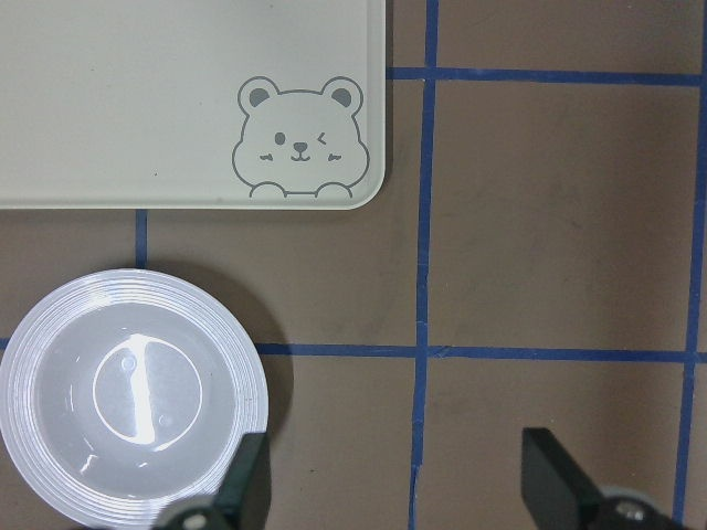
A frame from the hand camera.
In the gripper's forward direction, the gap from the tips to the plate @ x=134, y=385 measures 28 centimeters.
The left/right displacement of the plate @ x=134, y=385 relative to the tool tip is 21 centimeters left.
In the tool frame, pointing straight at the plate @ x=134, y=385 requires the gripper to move down.
